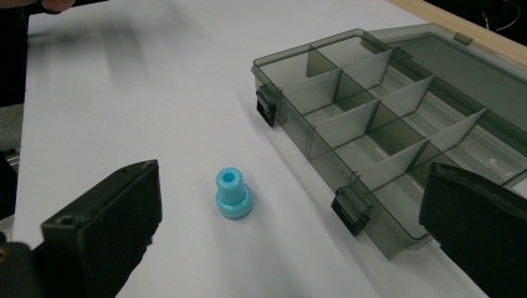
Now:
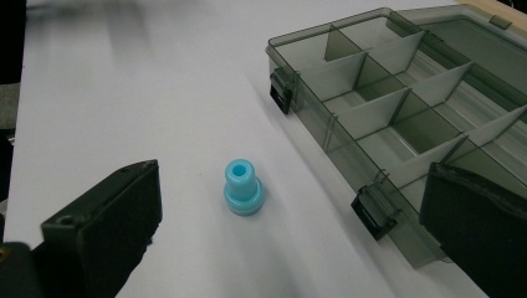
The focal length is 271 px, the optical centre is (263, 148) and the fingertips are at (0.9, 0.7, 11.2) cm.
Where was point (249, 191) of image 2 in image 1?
[238, 196]
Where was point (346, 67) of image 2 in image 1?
[324, 83]
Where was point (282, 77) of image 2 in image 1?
[266, 93]
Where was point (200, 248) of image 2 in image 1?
[195, 251]
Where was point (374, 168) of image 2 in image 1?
[348, 171]
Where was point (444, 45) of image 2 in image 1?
[410, 61]
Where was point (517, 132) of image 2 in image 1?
[478, 135]
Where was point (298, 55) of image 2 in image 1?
[281, 73]
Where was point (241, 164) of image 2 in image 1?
[230, 172]
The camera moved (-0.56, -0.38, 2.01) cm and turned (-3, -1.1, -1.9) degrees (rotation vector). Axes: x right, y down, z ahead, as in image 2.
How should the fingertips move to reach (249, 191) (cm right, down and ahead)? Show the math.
In image 1: (238, 196)
Lens distortion: small
With the camera's turn undone = (238, 196) rotated by (3, 1.1, 1.9) degrees = (242, 181)
Disparity in y = 181 − 191 = -10 px
Pixels from centre = 181 − 148 = 33 px
Depth = (focal length × move down − pixels from centre × move ahead) ÷ disparity = (271 × (-0.38) − 33 × 2.01) ÷ (-10) = (-102.98 − 66.33) ÷ (-10) = -169.31 ÷ (-10) = 16.9 cm
Right of the camera = (x − centre x) × depth ÷ focal length = (249 − 263) × 16.9 ÷ 271 = -0.9 cm
Down from the camera = (y − centre y) × depth ÷ focal length = (191 − 148) × 16.9 ÷ 271 = 2.7 cm
Offset = (right, down, depth) − fingertips = (-0.9, 2.7, 16.9) − (0.9, 0.7, 11.2) = (-1.8, 2.0, 5.7) cm
Between the fingers? no
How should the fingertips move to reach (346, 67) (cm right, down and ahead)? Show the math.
In image 1: (324, 83)
Lens distortion: small
With the camera's turn undone = (324, 83) rotated by (3, 1.1, 1.9) degrees = (333, 70)
Disparity in x = 333 − 346 = -13 px
Pixels from centre = 333 − 263 = 70 px
Depth = (focal length × move right − pixels from centre × move ahead) ÷ disparity = (271 × (-0.56) − 70 × 2.01) ÷ (-13) = (-151.76 − 140.7) ÷ (-13) = -292.46 ÷ (-13) = 22.5 cm
Right of the camera = (x − centre x) × depth ÷ focal length = (346 − 263) × 22.5 ÷ 271 = 6.9 cm
Down from the camera = (y − centre y) × depth ÷ focal length = (67 − 148) × 22.5 ÷ 271 = -6.7 cm
Offset = (right, down, depth) − fingertips = (6.9, -6.7, 22.5) − (0.9, 0.7, 11.2) = (6.0, -7.4, 11.3) cm
Between the fingers? no
